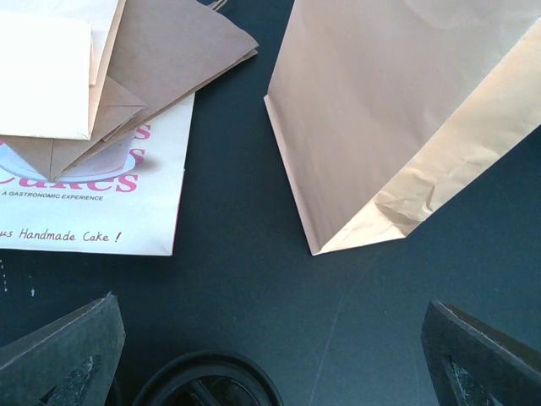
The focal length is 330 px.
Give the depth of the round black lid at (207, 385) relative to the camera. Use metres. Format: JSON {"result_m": 0.177}
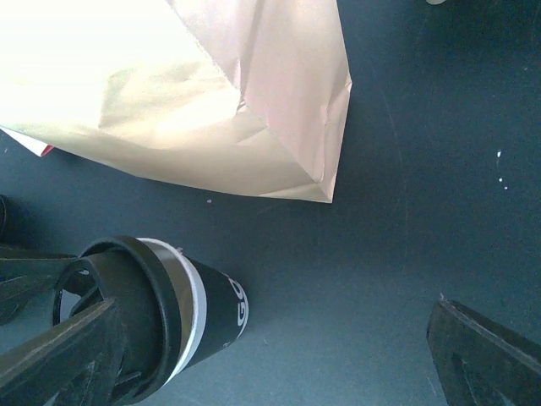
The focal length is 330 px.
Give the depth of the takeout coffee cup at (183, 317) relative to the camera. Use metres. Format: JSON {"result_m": 0.171}
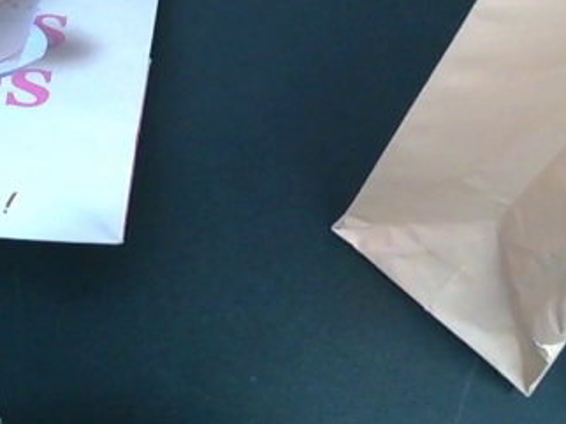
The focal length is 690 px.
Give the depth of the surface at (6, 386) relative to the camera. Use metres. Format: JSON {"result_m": 0.275}
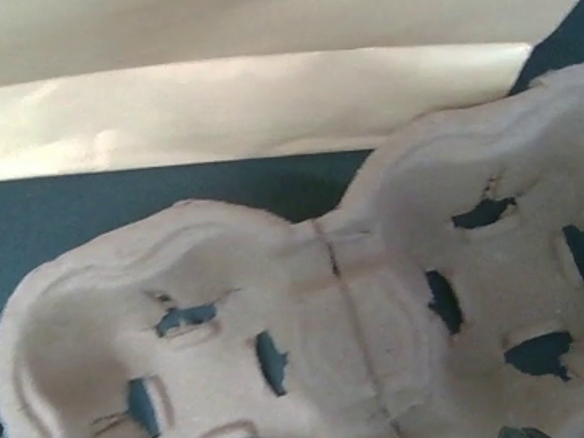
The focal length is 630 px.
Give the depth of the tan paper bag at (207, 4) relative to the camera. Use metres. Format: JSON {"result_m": 0.143}
